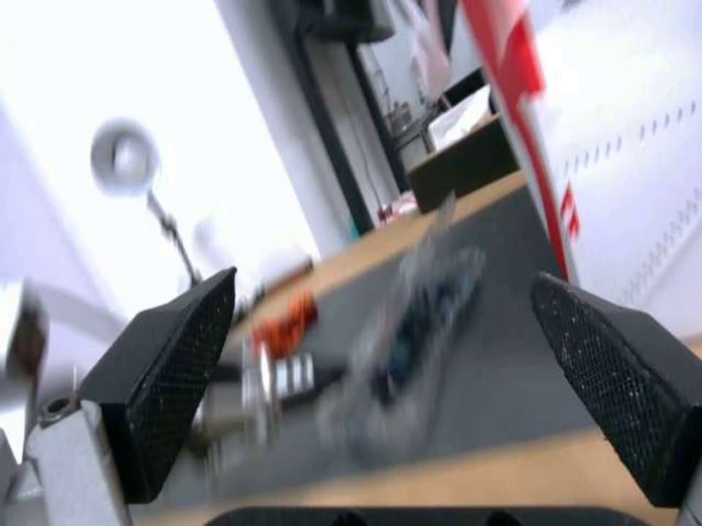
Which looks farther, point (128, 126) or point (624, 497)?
point (128, 126)

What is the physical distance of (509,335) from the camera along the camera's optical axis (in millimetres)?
262

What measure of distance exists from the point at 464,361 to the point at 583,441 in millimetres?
92

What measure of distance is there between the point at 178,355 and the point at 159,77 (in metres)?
1.108

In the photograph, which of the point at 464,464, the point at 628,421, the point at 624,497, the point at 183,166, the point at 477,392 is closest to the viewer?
the point at 628,421

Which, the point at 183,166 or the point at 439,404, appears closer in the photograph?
the point at 439,404

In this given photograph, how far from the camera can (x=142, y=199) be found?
1120 millimetres

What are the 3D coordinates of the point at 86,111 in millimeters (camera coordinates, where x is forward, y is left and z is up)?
(1085, 820, 358)

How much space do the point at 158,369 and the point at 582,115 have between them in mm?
218

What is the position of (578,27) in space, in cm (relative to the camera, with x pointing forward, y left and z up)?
(18.1, -11.7, 9.2)

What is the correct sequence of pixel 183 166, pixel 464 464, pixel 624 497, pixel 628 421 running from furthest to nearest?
pixel 183 166
pixel 464 464
pixel 624 497
pixel 628 421

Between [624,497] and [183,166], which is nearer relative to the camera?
[624,497]

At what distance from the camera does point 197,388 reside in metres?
0.092

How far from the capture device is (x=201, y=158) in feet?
3.342

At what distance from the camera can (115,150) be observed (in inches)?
43.22

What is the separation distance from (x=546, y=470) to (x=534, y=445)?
0.045ft

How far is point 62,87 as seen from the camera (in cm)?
106.8

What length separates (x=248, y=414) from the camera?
0.255 m

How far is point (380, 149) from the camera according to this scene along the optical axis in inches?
58.92

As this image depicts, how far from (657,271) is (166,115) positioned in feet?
3.688

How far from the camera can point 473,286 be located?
343mm

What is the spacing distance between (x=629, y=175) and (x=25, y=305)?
332 mm

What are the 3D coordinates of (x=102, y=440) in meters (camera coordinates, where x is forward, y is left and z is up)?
(0.063, 0.045, -0.024)
